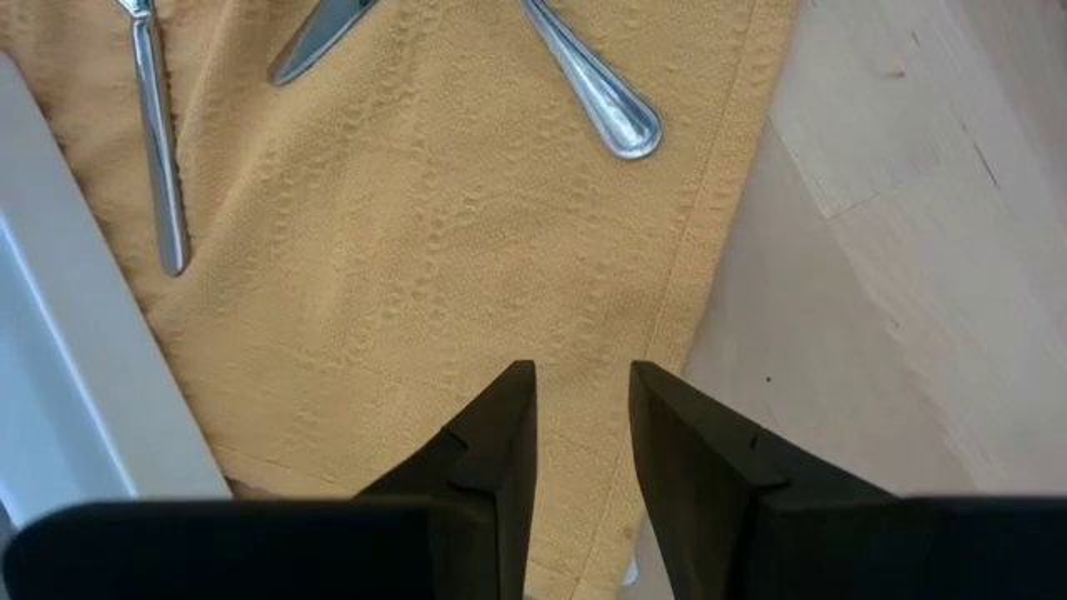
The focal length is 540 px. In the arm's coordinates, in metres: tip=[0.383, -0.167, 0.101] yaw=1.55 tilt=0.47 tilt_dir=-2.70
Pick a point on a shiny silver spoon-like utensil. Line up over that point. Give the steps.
Shiny silver spoon-like utensil: at (621, 114)
Going straight down, the gripper lands at: (617, 363)
Offset right in the picture ≈ 0.001 m
Offset up in the picture ≈ 0.093 m
Picture right, in the arm's axes = (cos(yaw), sin(yaw)) = (cos(1.55), sin(1.55)) = (0.021, 1.000)
Picture up, in the arm's axes = (-sin(yaw), cos(yaw)) = (-1.000, 0.021)
Move = offset right · picture right + offset up · picture up = 0.001 · (0.021, 1.000) + 0.093 · (-1.000, 0.021) = (-0.093, 0.003) m
Goal = tip + move = (0.383, -0.167) + (-0.093, 0.003) = (0.290, -0.164) m
Distance to move = √((-0.093)² + 0.003²) = 0.093 m
Lined up before the move (within 0.02 m)? 0.093 ≥ 0.02, so no
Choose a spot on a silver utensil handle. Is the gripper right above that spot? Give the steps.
Silver utensil handle: at (172, 239)
Going straight down, the gripper lands at: (617, 363)
Offset right in the picture ≈ -0.193 m
Offset up in the picture ≈ 0.051 m
Picture right, in the arm's axes = (cos(yaw), sin(yaw)) = (cos(1.55), sin(1.55)) = (0.021, 1.000)
Picture up, in the arm's axes = (-sin(yaw), cos(yaw)) = (-1.000, 0.021)
Move = offset right · picture right + offset up · picture up = -0.193 · (0.021, 1.000) + 0.051 · (-1.000, 0.021) = (-0.055, -0.192) m
Goal = tip + move = (0.383, -0.167) + (-0.055, -0.192) = (0.328, -0.359) m
Distance to move = √((-0.055)² + (-0.192)²) = 0.200 m
Lined up (within 0.02 m)? 0.200 ≥ 0.02, so no
